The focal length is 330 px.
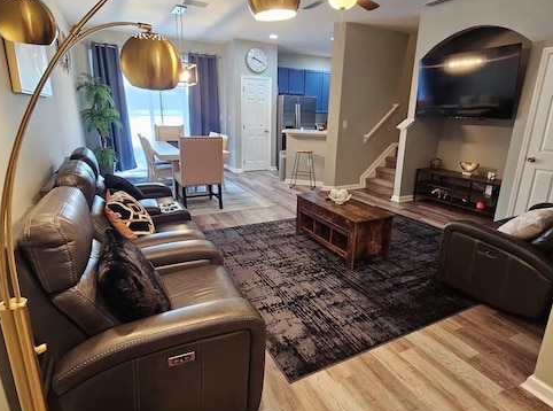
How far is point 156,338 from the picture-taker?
4.12ft

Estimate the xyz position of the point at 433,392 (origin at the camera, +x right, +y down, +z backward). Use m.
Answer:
(0.82, 0.97, -1.69)

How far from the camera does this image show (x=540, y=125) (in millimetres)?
3544

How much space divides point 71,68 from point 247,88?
10.2ft

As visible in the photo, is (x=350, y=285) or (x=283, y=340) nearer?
(x=283, y=340)

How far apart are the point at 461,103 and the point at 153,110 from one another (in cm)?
592

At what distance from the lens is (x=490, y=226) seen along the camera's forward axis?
2543mm

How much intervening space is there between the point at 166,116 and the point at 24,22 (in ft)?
21.8

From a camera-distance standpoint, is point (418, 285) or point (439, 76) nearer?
point (418, 285)

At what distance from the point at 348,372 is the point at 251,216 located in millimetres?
2820

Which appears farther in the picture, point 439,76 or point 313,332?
point 439,76

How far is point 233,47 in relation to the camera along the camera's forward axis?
671 cm

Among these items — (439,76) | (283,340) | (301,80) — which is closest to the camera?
(283,340)

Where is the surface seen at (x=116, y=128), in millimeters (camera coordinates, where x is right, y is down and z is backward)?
(-3113, -1523, -6715)

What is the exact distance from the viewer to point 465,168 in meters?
4.72

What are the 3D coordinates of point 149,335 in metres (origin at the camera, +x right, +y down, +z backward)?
(-0.46, 0.48, -1.26)

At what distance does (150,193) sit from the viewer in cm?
365

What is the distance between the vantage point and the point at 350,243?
292cm

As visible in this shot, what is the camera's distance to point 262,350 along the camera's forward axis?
1.42 m

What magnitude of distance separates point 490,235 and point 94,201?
281 cm

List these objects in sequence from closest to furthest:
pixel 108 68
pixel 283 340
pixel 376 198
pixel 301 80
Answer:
1. pixel 283 340
2. pixel 376 198
3. pixel 108 68
4. pixel 301 80

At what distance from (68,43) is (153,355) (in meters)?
1.04

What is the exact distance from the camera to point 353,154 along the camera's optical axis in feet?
19.0
